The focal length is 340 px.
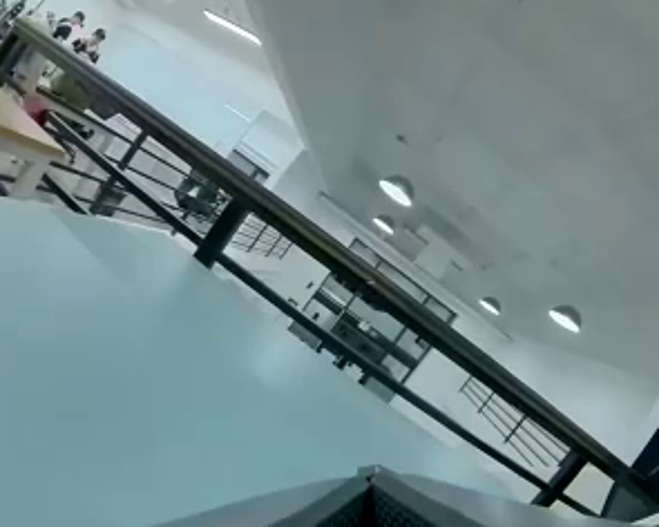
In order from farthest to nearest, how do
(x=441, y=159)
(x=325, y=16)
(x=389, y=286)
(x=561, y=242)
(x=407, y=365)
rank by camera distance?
(x=407, y=365)
(x=441, y=159)
(x=561, y=242)
(x=325, y=16)
(x=389, y=286)

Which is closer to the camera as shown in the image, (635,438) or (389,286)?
(389,286)

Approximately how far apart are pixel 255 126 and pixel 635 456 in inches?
301.12

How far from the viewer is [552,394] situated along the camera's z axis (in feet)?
15.391

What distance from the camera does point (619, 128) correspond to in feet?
7.530

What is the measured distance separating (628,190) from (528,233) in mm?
1782

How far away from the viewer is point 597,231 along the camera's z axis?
326.8cm

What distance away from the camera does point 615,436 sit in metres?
3.355

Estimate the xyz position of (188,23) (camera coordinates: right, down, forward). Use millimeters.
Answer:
(-2374, -3954, 4925)

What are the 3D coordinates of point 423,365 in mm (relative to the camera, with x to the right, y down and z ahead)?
(2214, 2419, 7562)

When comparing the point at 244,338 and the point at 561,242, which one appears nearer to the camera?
the point at 244,338

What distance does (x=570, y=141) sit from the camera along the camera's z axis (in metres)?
2.840

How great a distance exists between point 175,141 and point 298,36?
2488 mm

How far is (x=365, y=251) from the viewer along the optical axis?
713.1 cm

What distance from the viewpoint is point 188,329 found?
523mm

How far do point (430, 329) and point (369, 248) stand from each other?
6.266 meters

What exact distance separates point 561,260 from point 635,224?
142.3 centimetres

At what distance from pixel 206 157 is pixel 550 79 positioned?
10.280 feet

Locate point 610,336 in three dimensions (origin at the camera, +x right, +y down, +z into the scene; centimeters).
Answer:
(442.1, 106.4, 415.7)

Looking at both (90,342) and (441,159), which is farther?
(441,159)

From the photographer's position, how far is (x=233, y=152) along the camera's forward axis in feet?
18.249

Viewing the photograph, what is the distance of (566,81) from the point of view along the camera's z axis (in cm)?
243.6

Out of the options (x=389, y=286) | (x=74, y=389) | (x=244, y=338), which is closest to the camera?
(x=74, y=389)
